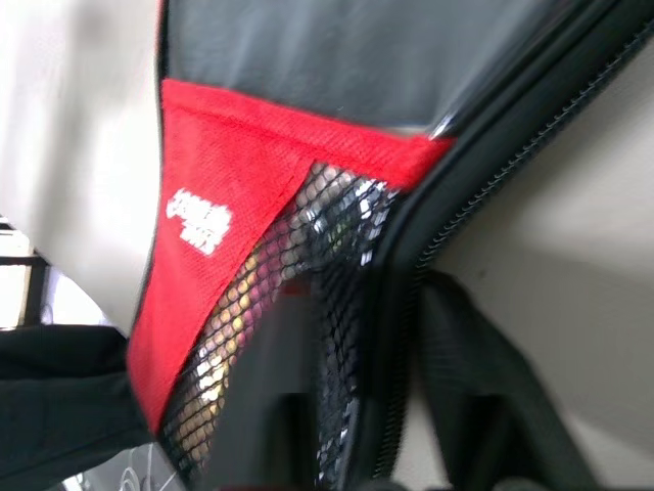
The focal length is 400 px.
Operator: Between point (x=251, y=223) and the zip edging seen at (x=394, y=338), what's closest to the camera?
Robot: The zip edging seen at (x=394, y=338), by the look of it.
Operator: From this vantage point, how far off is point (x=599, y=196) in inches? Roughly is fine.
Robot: Its depth is about 3in.
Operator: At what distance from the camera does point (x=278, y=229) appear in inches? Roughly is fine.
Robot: It's roughly 4in from the lens.
